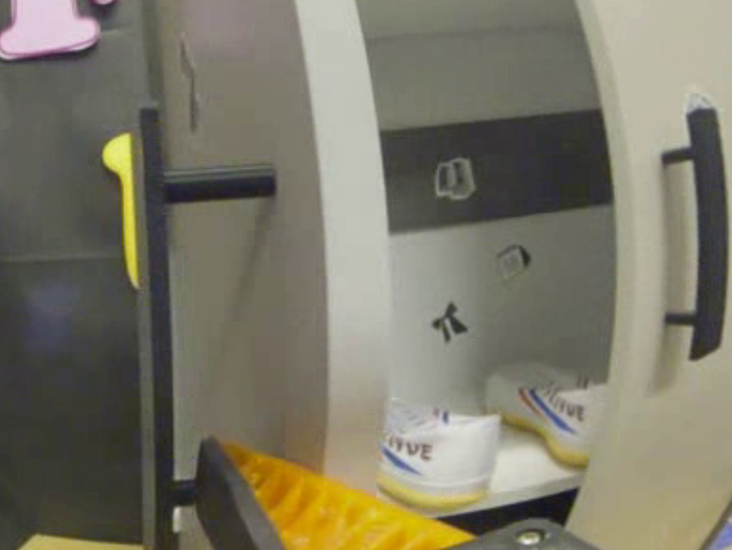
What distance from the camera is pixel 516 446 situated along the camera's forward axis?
0.521 metres

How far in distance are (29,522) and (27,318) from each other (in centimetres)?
46.8

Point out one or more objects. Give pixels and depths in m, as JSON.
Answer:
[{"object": "shoes", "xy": [442, 446], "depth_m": 0.433}]

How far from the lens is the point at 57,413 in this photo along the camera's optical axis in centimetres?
92.3

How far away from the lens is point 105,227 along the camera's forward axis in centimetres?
91.1

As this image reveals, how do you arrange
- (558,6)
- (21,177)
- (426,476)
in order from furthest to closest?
1. (21,177)
2. (558,6)
3. (426,476)

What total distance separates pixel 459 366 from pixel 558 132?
33.0 cm

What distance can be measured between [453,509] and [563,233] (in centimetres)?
42.0

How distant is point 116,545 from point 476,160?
93.3 centimetres

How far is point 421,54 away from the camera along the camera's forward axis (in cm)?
68.9

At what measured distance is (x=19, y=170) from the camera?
34.57 inches

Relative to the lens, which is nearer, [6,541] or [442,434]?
[442,434]

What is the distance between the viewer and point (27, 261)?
88.3 centimetres

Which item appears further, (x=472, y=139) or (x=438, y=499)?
(x=472, y=139)

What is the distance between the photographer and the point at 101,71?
2.983 ft

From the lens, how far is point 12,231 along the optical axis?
876 mm

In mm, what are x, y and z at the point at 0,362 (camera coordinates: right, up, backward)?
(-587, -193, -886)

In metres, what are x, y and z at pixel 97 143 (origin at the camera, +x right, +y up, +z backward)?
(-0.439, 0.245, -0.910)
